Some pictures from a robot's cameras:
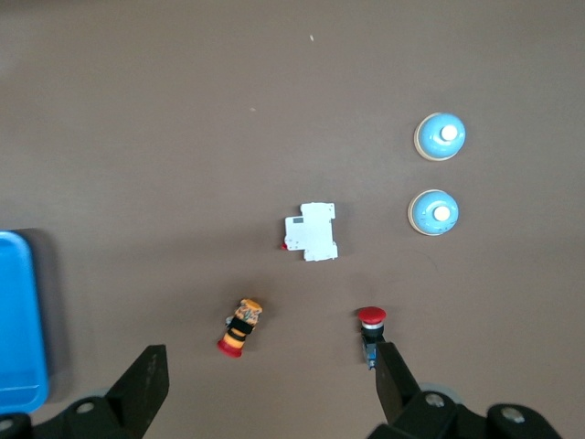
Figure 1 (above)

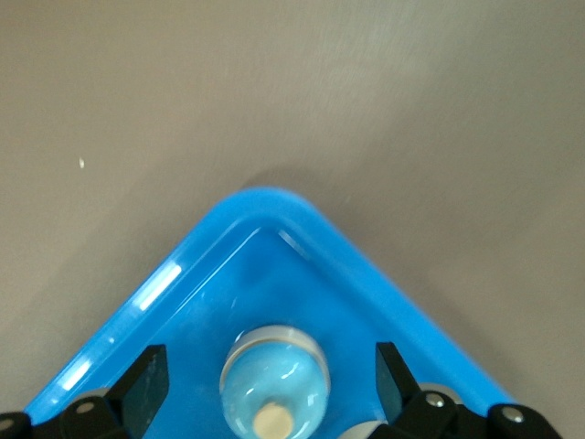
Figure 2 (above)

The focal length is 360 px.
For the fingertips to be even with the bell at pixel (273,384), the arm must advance 1.4 cm.
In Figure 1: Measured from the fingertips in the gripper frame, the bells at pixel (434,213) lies 19.7 cm right, 3.5 cm up and 30.2 cm forward.
